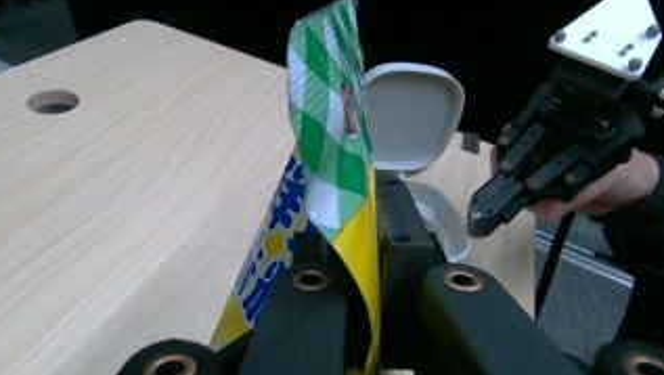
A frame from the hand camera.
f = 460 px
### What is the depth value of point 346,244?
7.2 centimetres

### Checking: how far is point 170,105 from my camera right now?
51.3 centimetres

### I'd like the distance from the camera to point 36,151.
41.2 centimetres

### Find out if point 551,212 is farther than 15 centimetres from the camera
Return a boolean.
true

